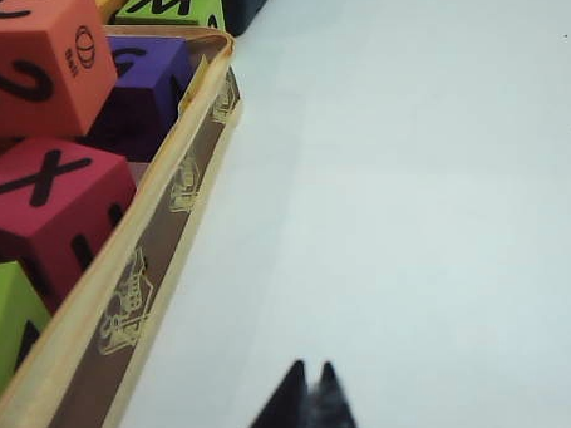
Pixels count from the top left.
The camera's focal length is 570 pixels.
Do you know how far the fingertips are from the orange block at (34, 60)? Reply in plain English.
From the end effector fingertips to the orange block at (34, 60) it is 19.6 centimetres.
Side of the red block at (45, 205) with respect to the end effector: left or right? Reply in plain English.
Relative to the gripper, the red block at (45, 205) is on the left.
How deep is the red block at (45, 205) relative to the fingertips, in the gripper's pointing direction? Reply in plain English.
Looking down the gripper's axis, the fingertips are behind the red block at (45, 205) by 11.3 centimetres.
